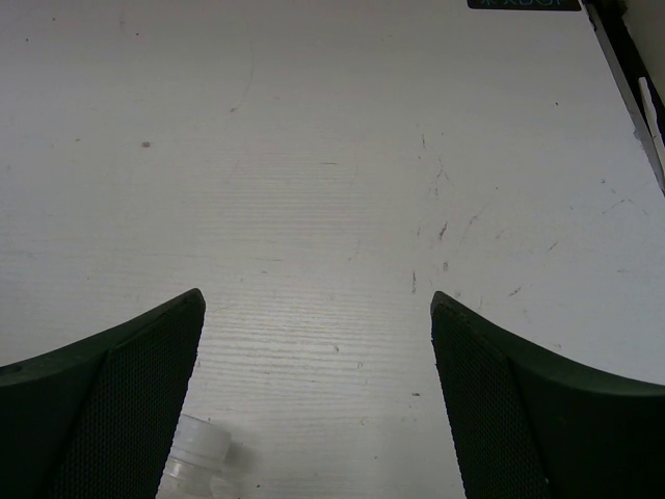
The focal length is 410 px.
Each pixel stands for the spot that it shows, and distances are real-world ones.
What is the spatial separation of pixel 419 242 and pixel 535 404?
8.17 inches

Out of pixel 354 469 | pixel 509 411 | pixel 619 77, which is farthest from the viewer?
pixel 619 77

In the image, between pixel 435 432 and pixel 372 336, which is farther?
pixel 372 336

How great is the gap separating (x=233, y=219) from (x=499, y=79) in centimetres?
25.6

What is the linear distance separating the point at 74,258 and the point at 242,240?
112 millimetres

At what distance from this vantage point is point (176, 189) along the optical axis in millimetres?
294

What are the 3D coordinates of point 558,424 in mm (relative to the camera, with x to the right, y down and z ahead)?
(35, 27, 63)

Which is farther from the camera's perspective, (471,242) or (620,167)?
(620,167)

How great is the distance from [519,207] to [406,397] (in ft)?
0.516

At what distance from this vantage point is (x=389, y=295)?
0.256 m

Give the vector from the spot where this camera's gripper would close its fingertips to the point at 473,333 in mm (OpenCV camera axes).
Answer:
(42, 3, -47)

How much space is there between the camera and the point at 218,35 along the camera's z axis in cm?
37.3

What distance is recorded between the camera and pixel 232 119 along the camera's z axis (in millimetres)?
326

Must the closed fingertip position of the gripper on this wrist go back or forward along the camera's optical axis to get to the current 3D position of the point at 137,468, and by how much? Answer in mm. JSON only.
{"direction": "back", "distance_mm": 48}

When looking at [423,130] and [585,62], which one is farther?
[585,62]

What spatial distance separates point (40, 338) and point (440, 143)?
0.991 feet

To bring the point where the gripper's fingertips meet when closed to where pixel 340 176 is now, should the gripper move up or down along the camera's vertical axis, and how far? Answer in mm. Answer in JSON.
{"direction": "up", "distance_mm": 75}

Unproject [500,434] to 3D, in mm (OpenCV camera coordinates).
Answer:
(36, 38, 86)

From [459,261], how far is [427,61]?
19.7 cm

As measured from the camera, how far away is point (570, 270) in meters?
0.265

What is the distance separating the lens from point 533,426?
0.071m

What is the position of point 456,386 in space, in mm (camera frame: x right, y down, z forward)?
(35, 37, 116)

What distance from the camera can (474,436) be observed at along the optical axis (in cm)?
10.2

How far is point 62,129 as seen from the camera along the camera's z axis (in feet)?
1.054

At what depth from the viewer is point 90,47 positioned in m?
0.367

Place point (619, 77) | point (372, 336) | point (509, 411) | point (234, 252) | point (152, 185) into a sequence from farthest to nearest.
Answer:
point (619, 77) > point (152, 185) > point (234, 252) > point (372, 336) > point (509, 411)

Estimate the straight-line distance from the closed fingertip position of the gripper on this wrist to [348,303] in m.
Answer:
0.107
